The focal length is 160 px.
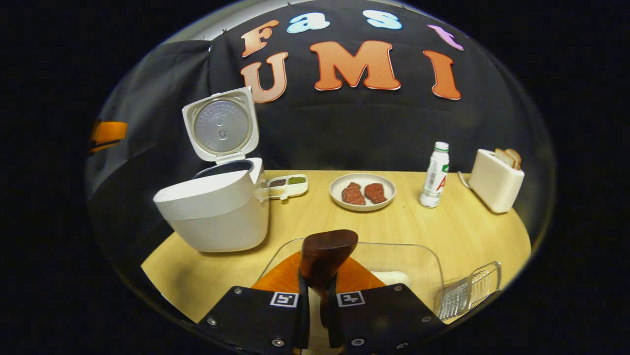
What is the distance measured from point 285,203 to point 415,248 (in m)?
0.390

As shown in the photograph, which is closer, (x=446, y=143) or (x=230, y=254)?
(x=230, y=254)

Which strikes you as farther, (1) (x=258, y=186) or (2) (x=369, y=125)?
(2) (x=369, y=125)

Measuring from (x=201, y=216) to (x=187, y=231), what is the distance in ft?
0.229

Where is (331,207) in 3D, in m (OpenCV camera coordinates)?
(0.043, 0.086, 0.437)

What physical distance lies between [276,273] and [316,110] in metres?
0.700

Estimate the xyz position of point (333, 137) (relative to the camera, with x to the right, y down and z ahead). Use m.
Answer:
(0.076, -0.223, 0.688)

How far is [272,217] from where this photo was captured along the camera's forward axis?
42.1 cm

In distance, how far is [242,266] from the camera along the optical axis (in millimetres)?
259

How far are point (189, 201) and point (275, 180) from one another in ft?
1.451

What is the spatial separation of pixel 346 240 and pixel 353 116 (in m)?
0.644

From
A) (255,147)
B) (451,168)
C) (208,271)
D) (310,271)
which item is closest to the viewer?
(310,271)

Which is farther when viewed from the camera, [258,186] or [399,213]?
[399,213]

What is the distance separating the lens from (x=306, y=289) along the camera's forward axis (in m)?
0.078

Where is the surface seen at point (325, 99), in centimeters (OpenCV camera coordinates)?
(3.9, -39.9, 60.0)

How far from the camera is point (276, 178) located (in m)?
0.645

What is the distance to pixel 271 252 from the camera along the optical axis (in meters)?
0.300

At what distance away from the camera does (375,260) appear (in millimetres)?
251

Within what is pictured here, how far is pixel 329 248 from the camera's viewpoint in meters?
0.075

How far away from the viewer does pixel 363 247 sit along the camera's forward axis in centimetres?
28.6

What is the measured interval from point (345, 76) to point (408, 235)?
2.209 feet

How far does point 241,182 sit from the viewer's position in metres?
0.239

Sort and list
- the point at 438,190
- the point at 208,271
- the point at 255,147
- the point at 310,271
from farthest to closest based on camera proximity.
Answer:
the point at 255,147 → the point at 438,190 → the point at 208,271 → the point at 310,271
